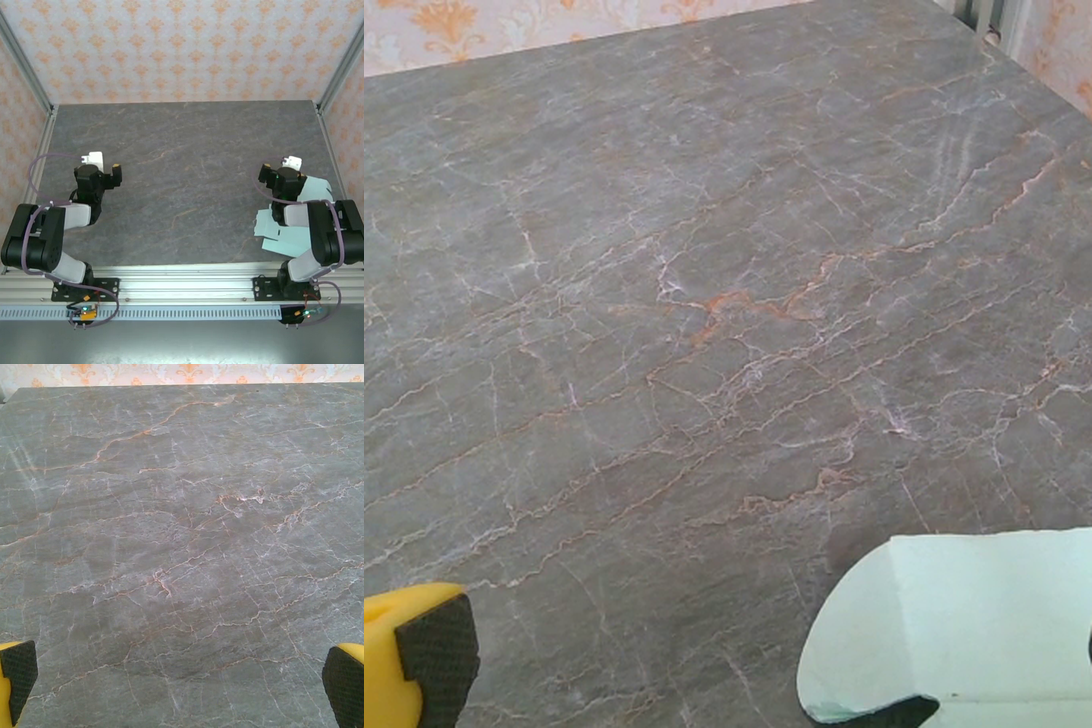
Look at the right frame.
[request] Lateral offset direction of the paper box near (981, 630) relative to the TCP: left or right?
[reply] Right, I think.
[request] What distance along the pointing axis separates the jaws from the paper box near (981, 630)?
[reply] Around 3.9 centimeters forward.
